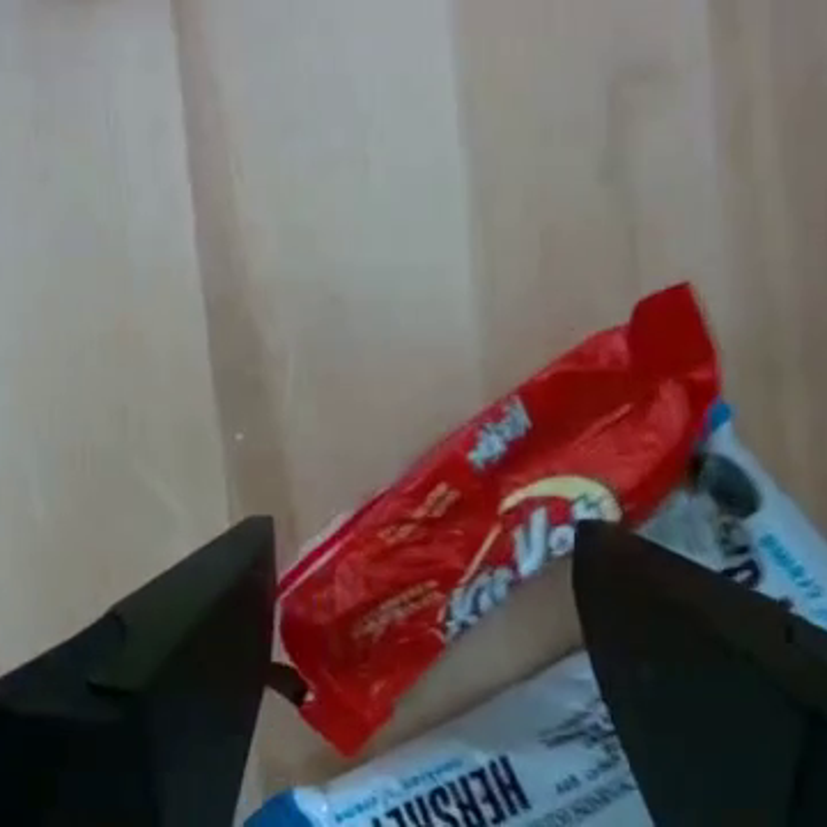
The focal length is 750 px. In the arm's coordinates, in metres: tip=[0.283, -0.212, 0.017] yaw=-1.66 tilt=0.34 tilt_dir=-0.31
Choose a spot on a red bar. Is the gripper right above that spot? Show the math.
Red bar: pixel (504, 552)
Spot straight below the gripper: (422, 543)
Offset right in the image: about 0.012 m
Offset up in the image: about -0.001 m
Image right, in the arm's axes = (cos(yaw), sin(yaw)) = (cos(-1.66), sin(-1.66)) = (-0.089, -0.996)
Image up, in the arm's axes = (-sin(yaw), cos(yaw)) = (0.996, -0.089)
Move = offset right * image right + offset up * image up = 0.012 * (-0.089, -0.996) + (-0.001) * (0.996, -0.089) = (-0.002, -0.012) m
Target = tip + move = (0.283, -0.212) + (-0.002, -0.012) = (0.281, -0.224) m
Distance to move = sqrt((-0.002)^2 + (-0.012)^2) = 0.012 m
Lined up (within 0.02 m)? 0.012 < 0.02, so yes
